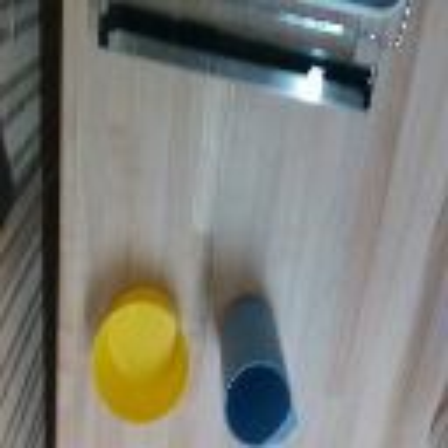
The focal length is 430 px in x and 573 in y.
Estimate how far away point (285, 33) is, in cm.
45.7
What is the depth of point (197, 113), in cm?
47.1
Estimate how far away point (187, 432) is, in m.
0.60
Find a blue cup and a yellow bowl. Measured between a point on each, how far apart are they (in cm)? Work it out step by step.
Blue cup: pixel (260, 407), depth ≈ 50.6 cm
Yellow bowl: pixel (141, 365), depth ≈ 55.3 cm
Difference in the image plane ≈ 15.0 cm
Depth difference = 55.3 − 50.6 = 4.7 cm
Straight-line distance = √(difference in the image plane² + depth difference²) = √(15.0² + 4.7²) = 15.7 cm
